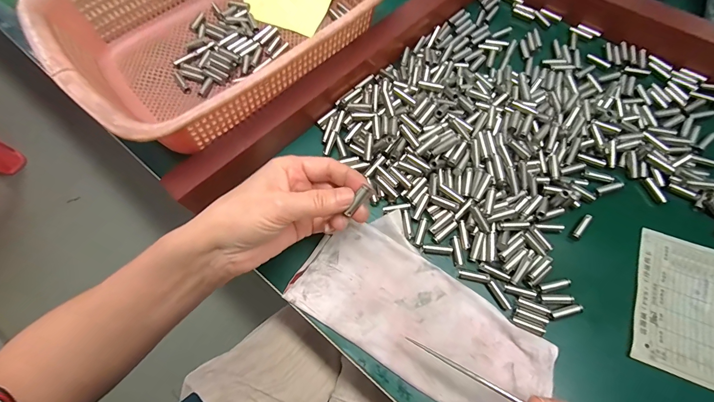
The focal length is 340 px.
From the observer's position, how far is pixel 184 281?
0.757ft

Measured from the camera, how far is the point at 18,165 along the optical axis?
118.5 centimetres

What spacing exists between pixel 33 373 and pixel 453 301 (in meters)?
0.303

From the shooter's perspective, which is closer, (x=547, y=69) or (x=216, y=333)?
(x=547, y=69)

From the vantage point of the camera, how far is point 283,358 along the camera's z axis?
41.2cm

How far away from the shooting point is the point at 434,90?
0.334 metres

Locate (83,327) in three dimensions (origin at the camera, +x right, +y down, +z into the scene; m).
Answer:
(-0.189, 0.087, 0.236)

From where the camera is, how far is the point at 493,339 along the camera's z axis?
26.3 cm

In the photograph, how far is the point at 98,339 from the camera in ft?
0.777

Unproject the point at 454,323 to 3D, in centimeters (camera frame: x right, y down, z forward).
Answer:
(7.7, 9.6, 26.8)

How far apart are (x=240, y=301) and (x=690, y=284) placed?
0.525 meters

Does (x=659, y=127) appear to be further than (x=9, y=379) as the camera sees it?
Yes

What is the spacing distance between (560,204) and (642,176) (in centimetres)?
8.3

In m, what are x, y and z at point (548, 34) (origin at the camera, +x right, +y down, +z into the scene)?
(0.210, -0.183, 0.374)

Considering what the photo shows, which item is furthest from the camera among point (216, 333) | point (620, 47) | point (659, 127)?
point (216, 333)

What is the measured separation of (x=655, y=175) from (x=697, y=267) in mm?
82

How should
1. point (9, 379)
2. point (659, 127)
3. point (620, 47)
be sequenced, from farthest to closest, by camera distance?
point (620, 47)
point (659, 127)
point (9, 379)

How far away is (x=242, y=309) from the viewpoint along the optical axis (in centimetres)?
53.0

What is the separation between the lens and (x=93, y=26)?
337 mm

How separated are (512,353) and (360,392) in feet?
0.649

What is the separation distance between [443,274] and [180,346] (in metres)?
0.399

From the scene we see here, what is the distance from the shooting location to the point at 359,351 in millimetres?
261

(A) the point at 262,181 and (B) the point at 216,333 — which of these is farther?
(B) the point at 216,333
